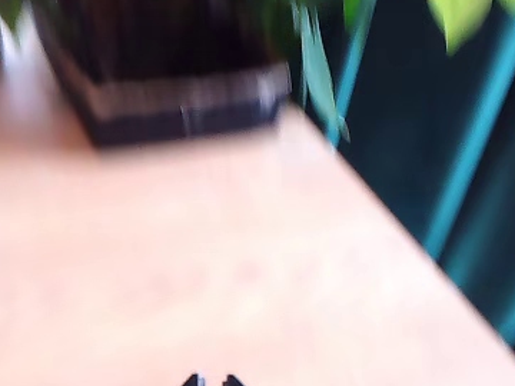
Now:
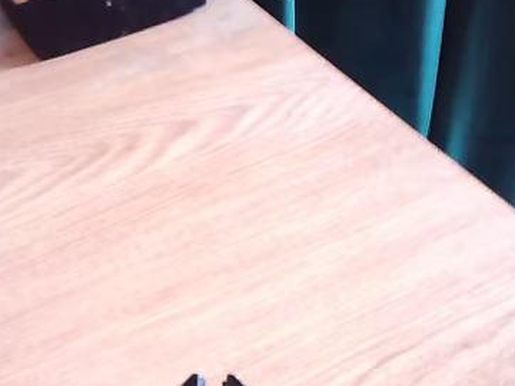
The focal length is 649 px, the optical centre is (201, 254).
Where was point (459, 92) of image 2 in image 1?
[474, 229]
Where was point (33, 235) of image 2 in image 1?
[89, 377]
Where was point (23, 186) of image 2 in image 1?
[78, 310]
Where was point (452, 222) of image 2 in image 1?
out of view
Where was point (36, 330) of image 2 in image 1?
out of view
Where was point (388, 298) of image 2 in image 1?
out of view
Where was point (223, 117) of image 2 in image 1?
[296, 266]
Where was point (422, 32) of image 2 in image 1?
[452, 168]
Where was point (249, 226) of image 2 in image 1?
out of view
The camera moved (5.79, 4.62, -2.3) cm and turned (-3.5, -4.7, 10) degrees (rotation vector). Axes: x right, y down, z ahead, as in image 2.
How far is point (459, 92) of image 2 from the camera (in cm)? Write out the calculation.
Same point in image 1: (474, 229)
Lens distortion: small
With the camera's turn undone = (474, 229) rotated by (3.5, 4.7, -10) degrees = (528, 134)
Disparity in x = 528 − 459 = 69 px
Pixels from centre = 528 − 201 = 327 px
Depth = (focal length × move right − pixels from centre × move ahead) / disparity = (649 × 5.79 − 327 × (-2.3)) / 69 = (3757.71 − (-752.1)) / 69 = 4509.81 / 69 = 65.4 cm
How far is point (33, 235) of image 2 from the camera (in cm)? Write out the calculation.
Same point in image 1: (89, 377)
Lens distortion: small
With the camera's turn undone = (89, 377) rotated by (3.5, 4.7, -10) degrees = (163, 348)
Disparity in x = 163 − 33 = 130 px
Pixels from centre = 163 − 201 = -38 px
Depth = (focal length × move right − pixels from centre × move ahead) / disparity = (649 × 5.79 − (-38) × (-2.3)) / 130 = (3757.71 − 87.4) / 130 = 3670.31 / 130 = 28.2 cm
